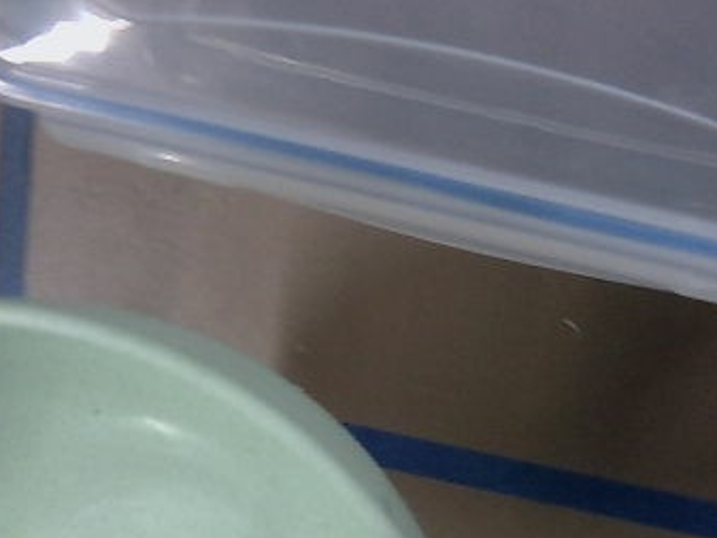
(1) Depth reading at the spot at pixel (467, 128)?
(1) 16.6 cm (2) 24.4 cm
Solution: 2
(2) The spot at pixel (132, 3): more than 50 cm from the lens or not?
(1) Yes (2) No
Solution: 2
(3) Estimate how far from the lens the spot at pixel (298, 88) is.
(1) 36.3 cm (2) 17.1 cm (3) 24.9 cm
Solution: 3
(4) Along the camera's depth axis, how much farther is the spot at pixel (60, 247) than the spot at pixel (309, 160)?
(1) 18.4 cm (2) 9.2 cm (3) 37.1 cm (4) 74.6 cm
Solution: 2
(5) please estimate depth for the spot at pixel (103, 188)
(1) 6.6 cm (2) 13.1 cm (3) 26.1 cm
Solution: 3
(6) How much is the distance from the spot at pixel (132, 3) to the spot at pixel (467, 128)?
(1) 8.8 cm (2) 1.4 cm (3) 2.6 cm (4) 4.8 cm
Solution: 1
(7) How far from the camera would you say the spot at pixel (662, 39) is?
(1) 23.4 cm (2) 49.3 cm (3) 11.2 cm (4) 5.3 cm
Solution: 1
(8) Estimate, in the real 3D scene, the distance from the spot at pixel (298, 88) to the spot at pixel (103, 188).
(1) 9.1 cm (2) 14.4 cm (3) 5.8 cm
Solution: 3
